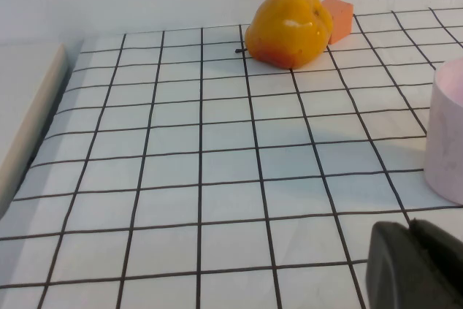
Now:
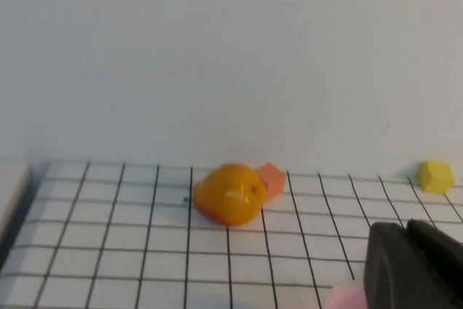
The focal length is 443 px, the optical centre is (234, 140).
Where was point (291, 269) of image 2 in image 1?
[376, 97]
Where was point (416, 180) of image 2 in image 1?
out of view
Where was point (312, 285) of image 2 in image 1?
[406, 108]
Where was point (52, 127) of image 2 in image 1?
out of view
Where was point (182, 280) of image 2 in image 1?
[249, 120]
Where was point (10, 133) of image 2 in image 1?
[35, 8]
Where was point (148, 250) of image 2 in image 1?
[204, 100]
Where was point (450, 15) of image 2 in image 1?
out of view
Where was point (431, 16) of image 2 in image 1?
out of view
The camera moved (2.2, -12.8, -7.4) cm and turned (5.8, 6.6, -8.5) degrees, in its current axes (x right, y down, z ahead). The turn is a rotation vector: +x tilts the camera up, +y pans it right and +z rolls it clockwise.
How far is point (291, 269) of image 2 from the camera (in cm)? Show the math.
Same point in image 1: (376, 97)
Lens distortion: small
Without the rotation = (376, 97) rotated by (-5.8, -6.6, 8.5) degrees = (323, 160)
Disparity in y = 160 - 269 = -109 px
Pixels from centre = 160 - 140 = 20 px
Depth = (focal length * move down - pixels from centre * move ahead) / disparity = (443 * (-12.8) - 20 * (-7.4)) / (-109) = (-5670.4 - (-148)) / (-109) = -5522.4 / (-109) = 50.7 cm
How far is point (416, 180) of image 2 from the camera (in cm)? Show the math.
Same point in image 1: out of view, so can't triangulate
Depth ≈ 69.4 cm
